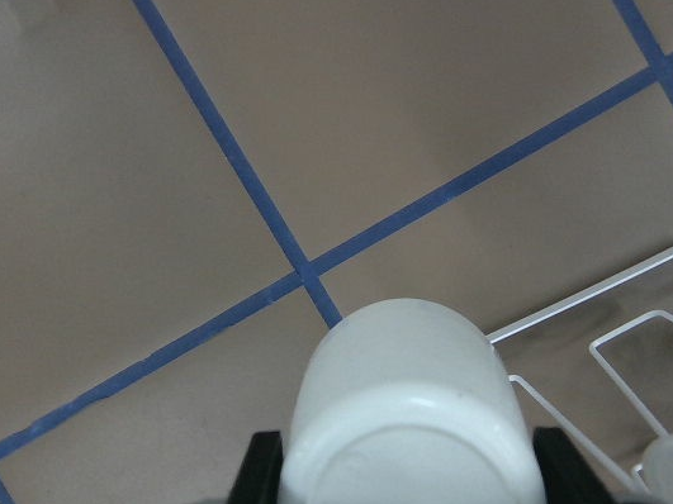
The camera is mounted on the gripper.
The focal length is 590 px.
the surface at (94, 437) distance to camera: 14.6 in
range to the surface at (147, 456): 14.5 in
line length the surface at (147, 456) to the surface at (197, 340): 3.1 in
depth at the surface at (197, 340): 14.2 in
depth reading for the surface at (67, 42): 14.1 in
